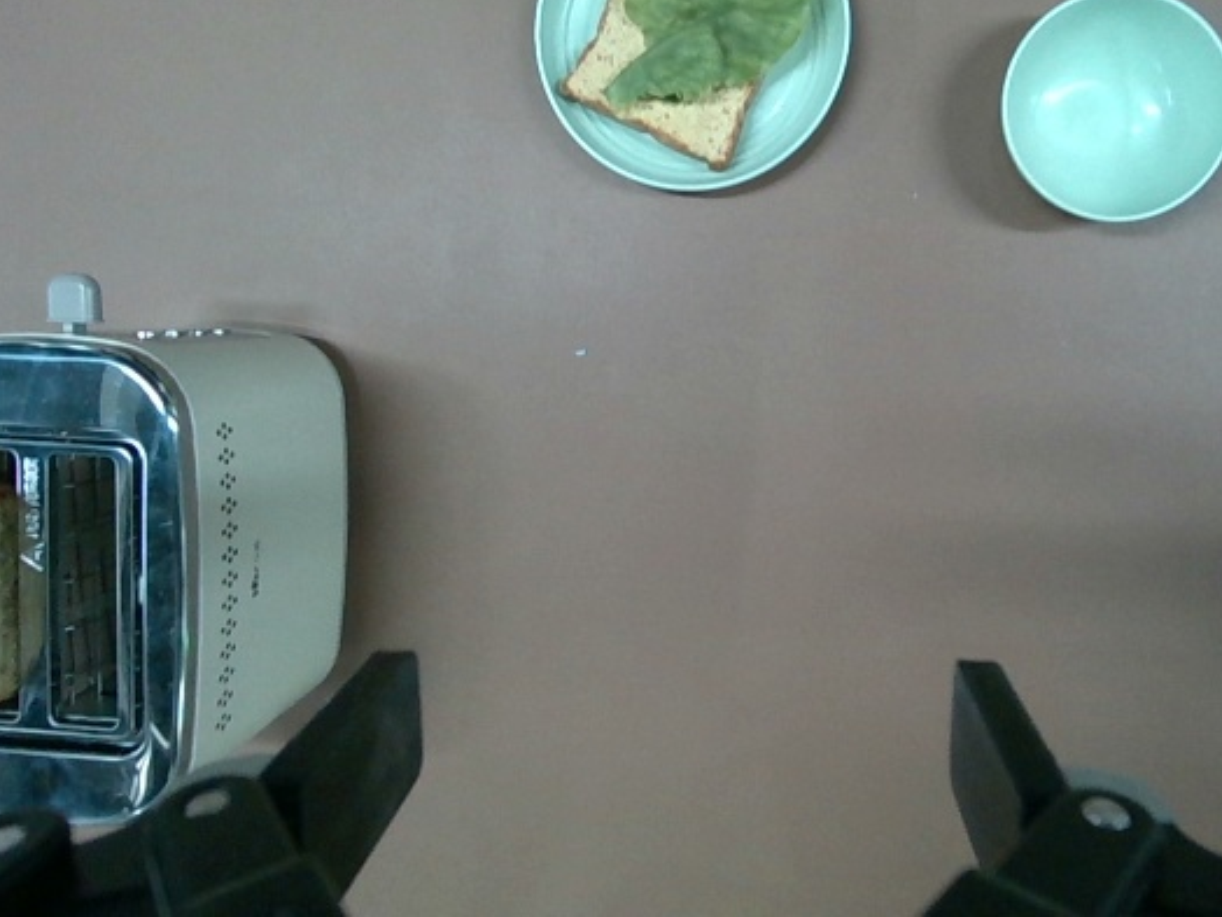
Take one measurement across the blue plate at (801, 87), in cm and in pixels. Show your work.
Real size ≈ 20.0 cm
Opposite edges: (535, 30), (850, 30)
Size in pixels = 850 − 535 = 315 px
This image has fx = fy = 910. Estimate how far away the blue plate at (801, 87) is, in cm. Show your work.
Depth = focal length × real size ÷ size in pixels = 910 × 20.0 ÷ 315 = 57.8 cm
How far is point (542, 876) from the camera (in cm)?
62.7
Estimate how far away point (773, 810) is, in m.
0.613
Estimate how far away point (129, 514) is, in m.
0.444
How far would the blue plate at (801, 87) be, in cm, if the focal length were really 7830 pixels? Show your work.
Depth = focal length × real size ÷ size in pixels = 7830 × 20.0 ÷ 315 = 497.1 cm
